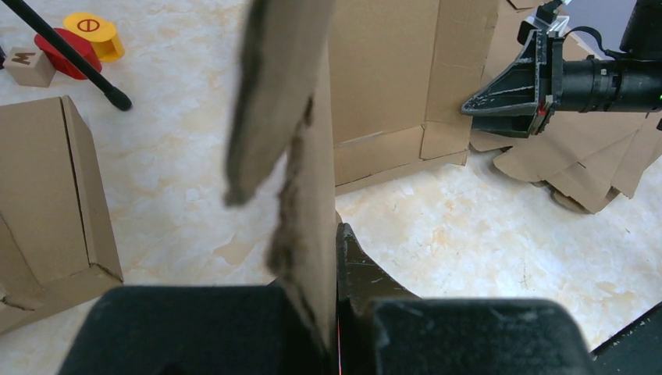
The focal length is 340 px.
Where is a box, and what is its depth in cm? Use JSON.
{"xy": [58, 250], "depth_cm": 25.7}
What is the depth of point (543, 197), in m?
0.459
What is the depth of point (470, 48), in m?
0.366
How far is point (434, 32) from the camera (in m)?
0.353
